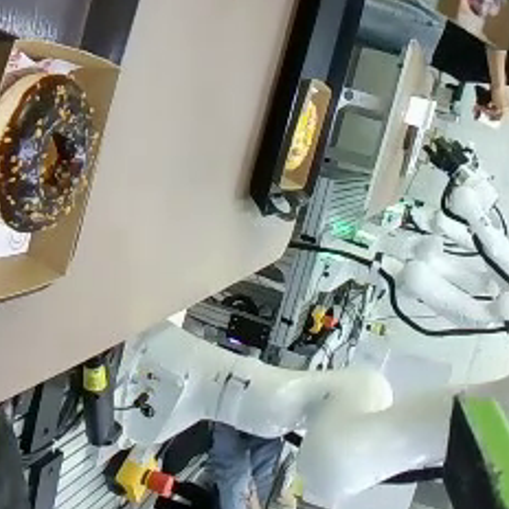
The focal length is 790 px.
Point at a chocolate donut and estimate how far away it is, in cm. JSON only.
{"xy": [44, 145], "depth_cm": 44.2}
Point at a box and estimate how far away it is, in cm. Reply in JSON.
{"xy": [1, 277], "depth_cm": 45.4}
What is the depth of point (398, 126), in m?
2.516
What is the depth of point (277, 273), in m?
2.702
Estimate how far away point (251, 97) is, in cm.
89.7
